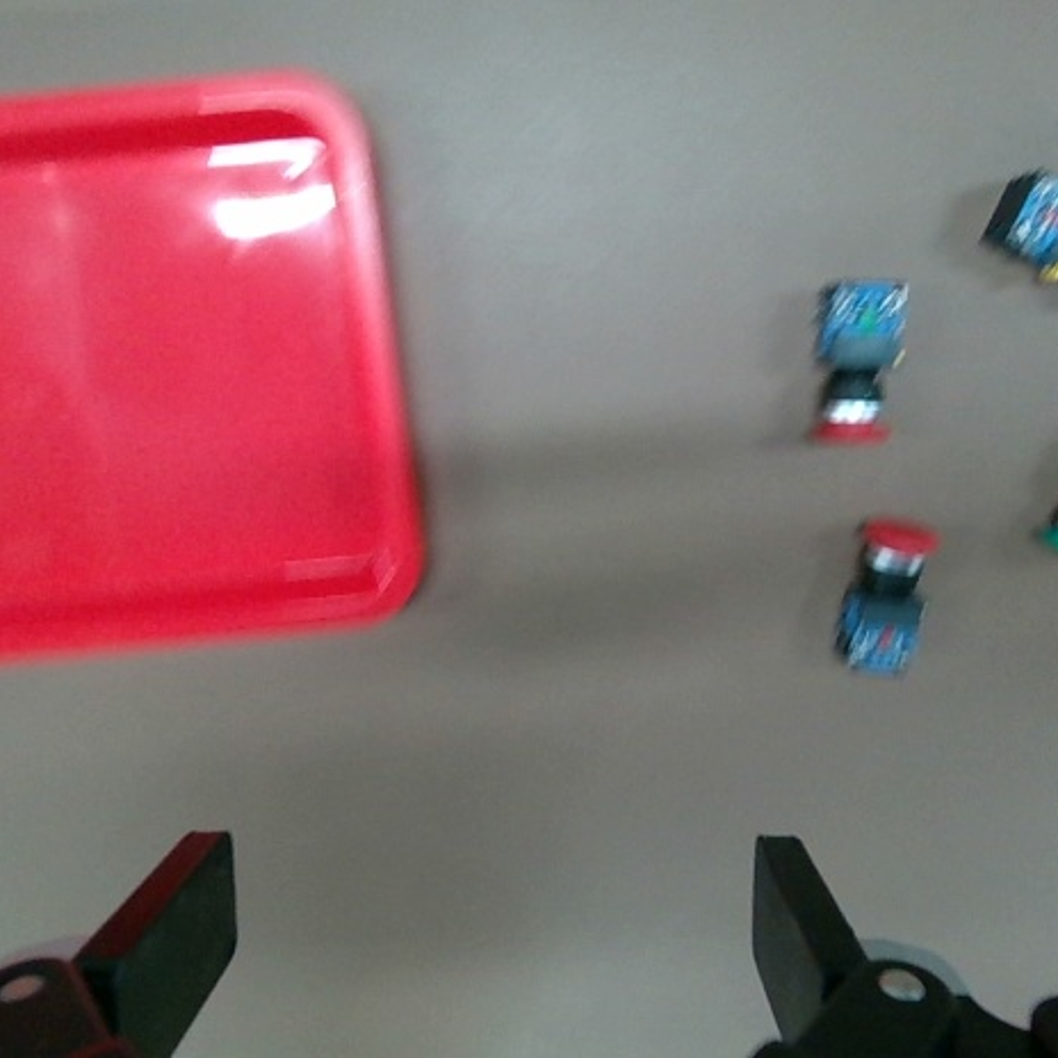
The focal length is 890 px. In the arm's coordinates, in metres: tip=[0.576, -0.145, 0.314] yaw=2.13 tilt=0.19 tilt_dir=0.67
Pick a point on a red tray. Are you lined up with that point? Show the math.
Red tray: pixel (112, 420)
Spot straight below the gripper: (518, 473)
Offset right in the picture ≈ -0.210 m
Offset up in the picture ≈ 0.035 m
Picture right, in the arm's axes = (cos(yaw), sin(yaw)) = (cos(2.13), sin(2.13)) = (-0.531, 0.848)
Picture up, in the arm's axes = (-sin(yaw), cos(yaw)) = (-0.848, -0.531)
Move = offset right × picture right + offset up × picture up = -0.210 × (-0.531, 0.848) + 0.035 × (-0.848, -0.531) = (0.082, -0.197) m
Target = tip + move = (0.576, -0.145) + (0.082, -0.197) = (0.658, -0.342) m
Distance to move = √(0.082² + (-0.197)²) = 0.213 m
Lined up (within 0.02 m)? 0.213 ≥ 0.02, so no
